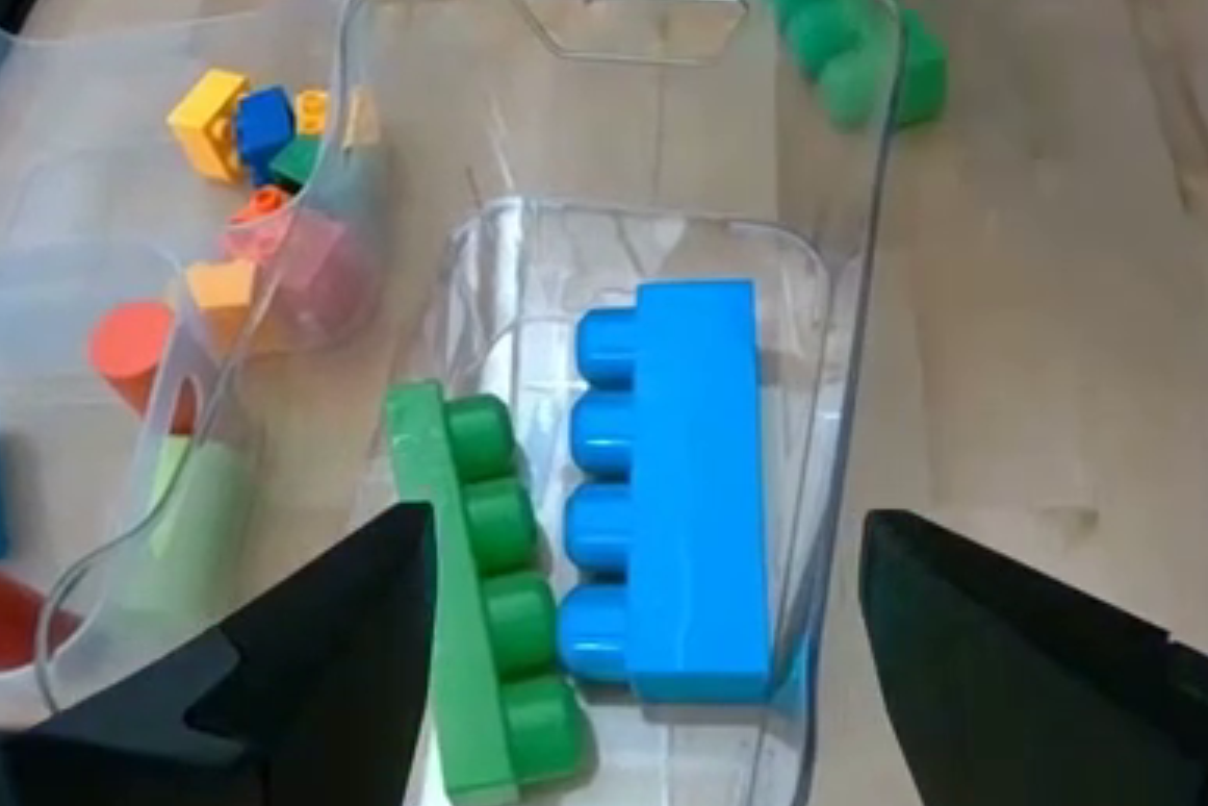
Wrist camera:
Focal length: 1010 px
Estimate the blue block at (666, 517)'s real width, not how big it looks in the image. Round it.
Approximately 2 in
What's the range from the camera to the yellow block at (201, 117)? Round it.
Approximately 16 in
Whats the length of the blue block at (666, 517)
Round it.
Approximately 5 in
